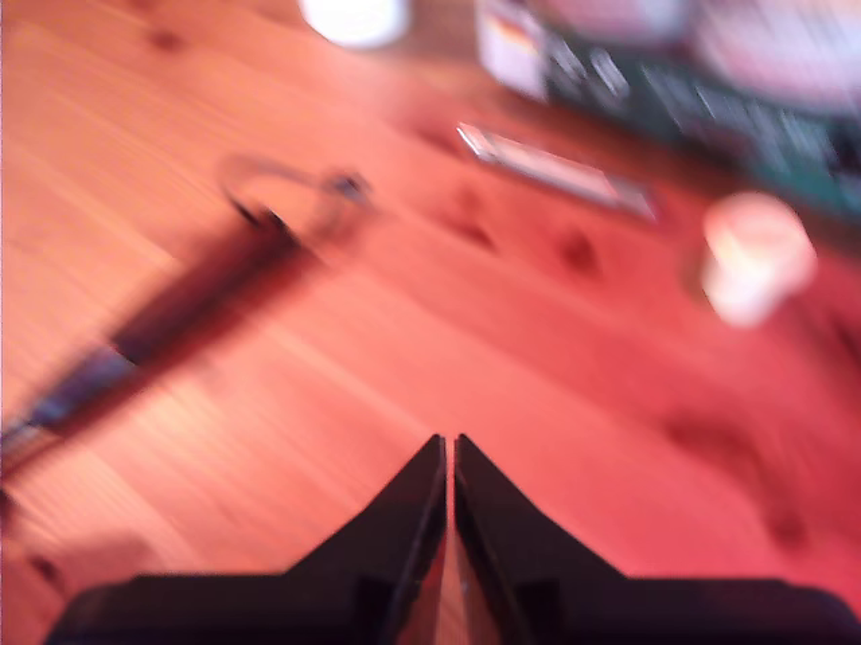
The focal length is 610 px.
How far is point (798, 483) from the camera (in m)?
0.24
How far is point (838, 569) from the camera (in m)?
0.22
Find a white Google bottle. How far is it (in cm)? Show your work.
Pixel: (351, 23)
Edges: (310, 24), (408, 24)
Span in pixels = 408 - 310 = 98 px
Real span ~ 7.1 cm
Depth = focal length * real span / span in pixels = 610 * 7.1 / 98 = 44.2 cm
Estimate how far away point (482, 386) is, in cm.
27.4
